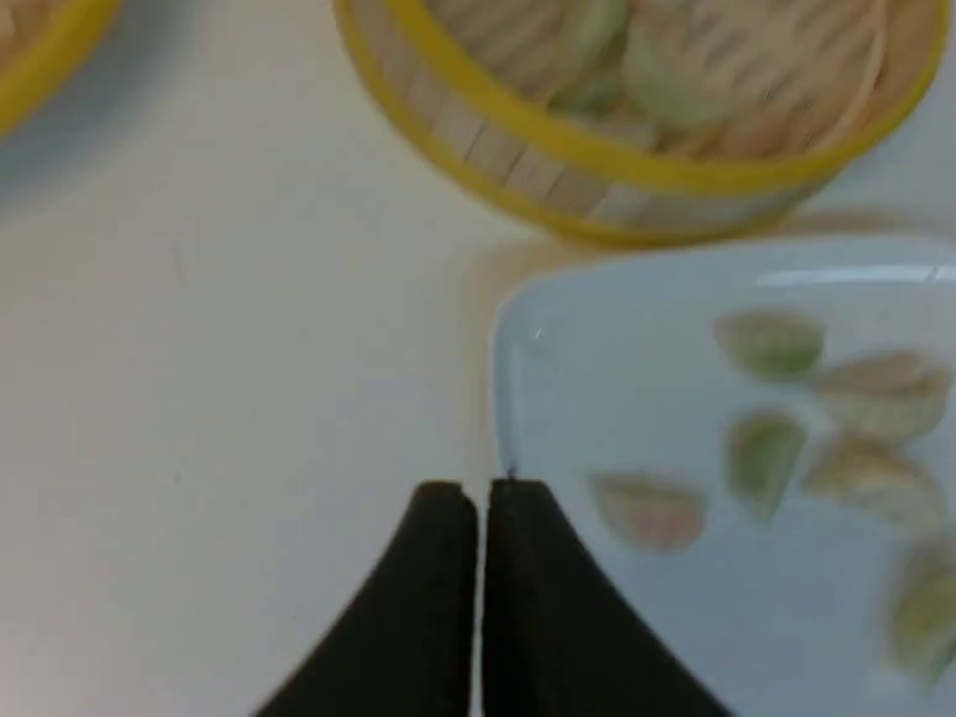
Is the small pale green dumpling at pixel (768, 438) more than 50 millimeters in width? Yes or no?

No

